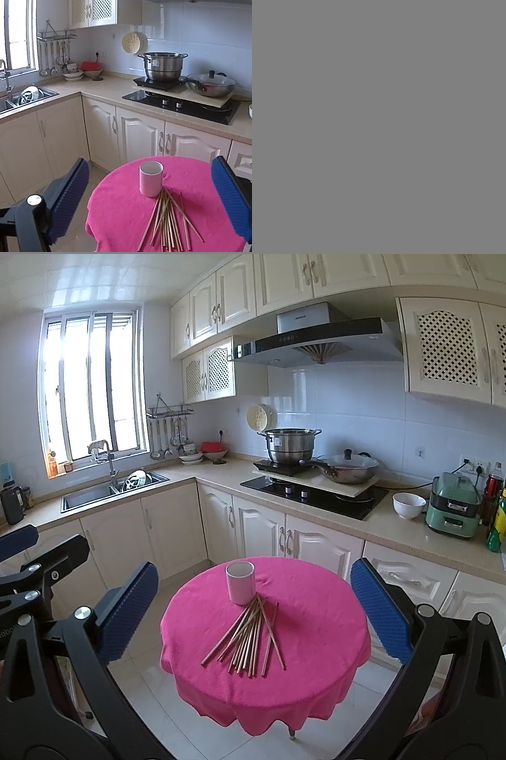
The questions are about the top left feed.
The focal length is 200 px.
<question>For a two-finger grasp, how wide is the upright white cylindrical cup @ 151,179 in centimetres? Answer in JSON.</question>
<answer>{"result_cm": 7.7}</answer>
